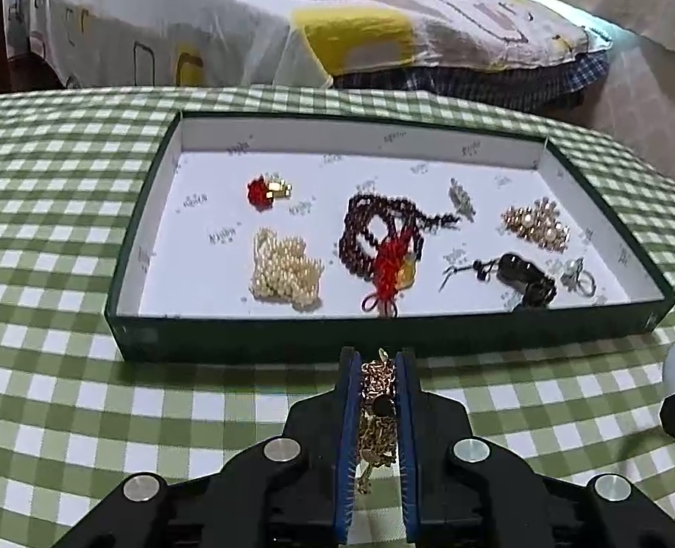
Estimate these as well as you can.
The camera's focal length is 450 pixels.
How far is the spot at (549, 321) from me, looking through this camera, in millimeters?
About 218 millimetres from the camera.

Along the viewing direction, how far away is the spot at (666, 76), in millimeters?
1207 millimetres from the camera.

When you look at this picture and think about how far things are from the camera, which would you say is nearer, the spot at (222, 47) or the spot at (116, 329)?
The spot at (116, 329).

